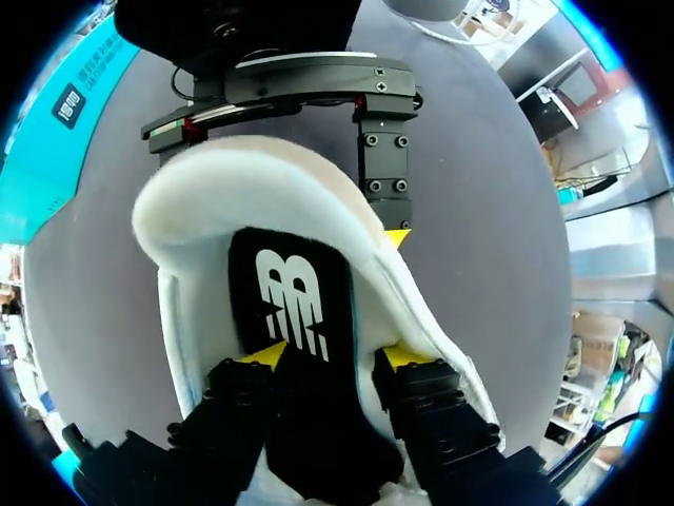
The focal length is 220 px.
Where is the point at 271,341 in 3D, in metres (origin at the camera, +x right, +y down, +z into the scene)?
(-0.033, 0.043, 0.108)

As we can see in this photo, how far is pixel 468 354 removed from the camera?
0.154m

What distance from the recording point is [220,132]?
14.2cm

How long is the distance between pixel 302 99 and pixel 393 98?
3.6 cm

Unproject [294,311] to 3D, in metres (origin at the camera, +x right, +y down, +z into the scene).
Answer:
(-0.019, 0.026, 0.104)

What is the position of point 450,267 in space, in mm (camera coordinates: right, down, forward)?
(89, 7, 156)

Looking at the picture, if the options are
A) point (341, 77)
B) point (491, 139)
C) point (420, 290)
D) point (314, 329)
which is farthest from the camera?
point (491, 139)

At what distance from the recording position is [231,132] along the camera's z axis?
14.3 centimetres

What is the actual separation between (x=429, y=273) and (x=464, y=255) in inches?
1.54

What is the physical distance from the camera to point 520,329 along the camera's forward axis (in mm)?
165

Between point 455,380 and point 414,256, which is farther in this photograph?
point 414,256

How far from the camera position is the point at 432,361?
0.256 feet

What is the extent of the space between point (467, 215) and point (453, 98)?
5.81 inches

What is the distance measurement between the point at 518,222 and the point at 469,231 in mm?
83

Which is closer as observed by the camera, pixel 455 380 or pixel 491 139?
pixel 455 380

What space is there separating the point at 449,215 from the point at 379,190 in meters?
0.104

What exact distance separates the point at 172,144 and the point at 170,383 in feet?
0.556

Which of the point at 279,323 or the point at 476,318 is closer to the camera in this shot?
the point at 279,323

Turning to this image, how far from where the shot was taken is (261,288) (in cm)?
10.4

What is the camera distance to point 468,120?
176mm

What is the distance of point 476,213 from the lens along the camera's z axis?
165 millimetres

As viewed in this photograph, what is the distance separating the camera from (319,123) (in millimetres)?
153

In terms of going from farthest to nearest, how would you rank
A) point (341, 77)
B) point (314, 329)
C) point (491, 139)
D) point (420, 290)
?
1. point (491, 139)
2. point (420, 290)
3. point (314, 329)
4. point (341, 77)
